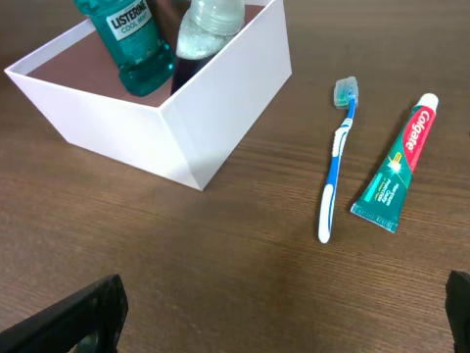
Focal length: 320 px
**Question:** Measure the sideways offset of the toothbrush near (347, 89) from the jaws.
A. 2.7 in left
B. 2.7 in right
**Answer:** B.

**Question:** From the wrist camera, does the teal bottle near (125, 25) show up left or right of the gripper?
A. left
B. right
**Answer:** A.

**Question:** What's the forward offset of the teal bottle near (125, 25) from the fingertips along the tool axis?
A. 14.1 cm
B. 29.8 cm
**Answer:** B.

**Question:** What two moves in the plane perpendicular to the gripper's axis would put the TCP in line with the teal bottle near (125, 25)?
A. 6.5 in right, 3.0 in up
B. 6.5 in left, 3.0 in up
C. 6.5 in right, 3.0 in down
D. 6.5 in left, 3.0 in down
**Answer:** B.

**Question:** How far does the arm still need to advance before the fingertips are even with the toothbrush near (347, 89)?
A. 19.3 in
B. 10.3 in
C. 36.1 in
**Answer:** B.

